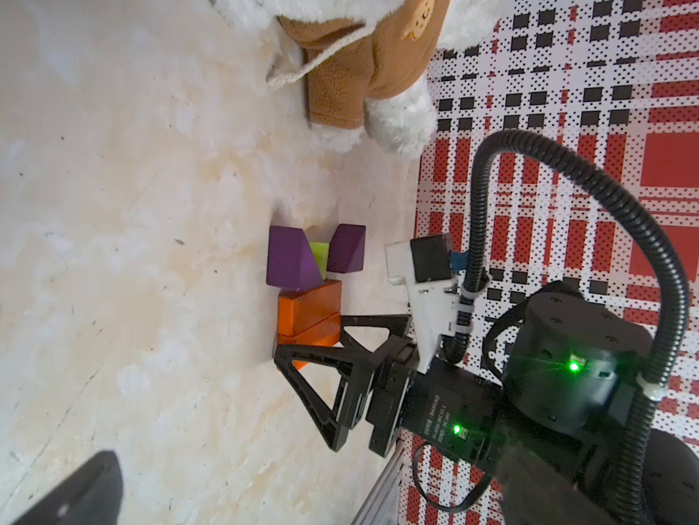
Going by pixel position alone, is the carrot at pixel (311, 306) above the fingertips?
Yes.
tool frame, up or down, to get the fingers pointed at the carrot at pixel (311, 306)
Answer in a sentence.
In the end effector's frame, pointing straight at the carrot at pixel (311, 306) requires the gripper to move down.
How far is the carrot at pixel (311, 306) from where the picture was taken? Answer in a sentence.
The photo places the carrot at pixel (311, 306) at a depth of 12.8 inches.
